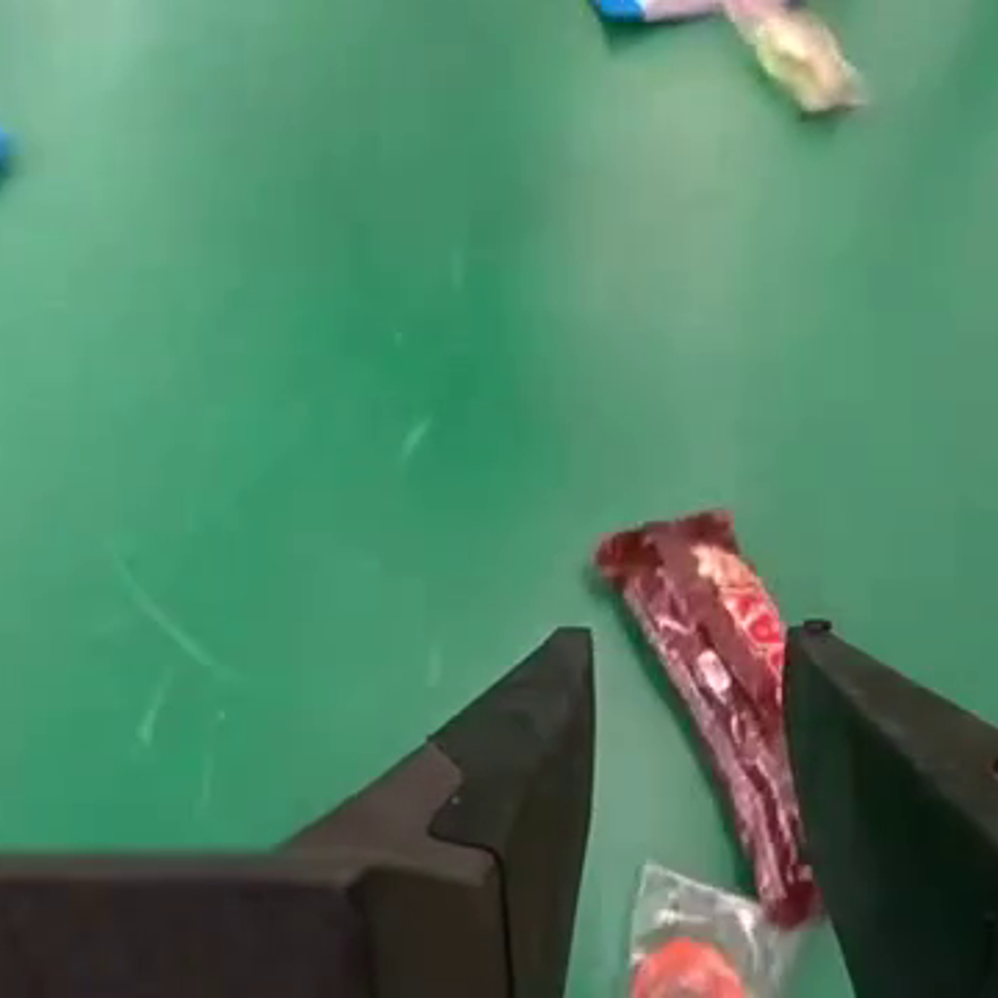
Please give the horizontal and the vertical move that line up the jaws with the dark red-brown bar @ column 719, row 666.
Right: 2 cm; down: 5 cm.
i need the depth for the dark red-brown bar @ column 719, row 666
Around 21 cm.
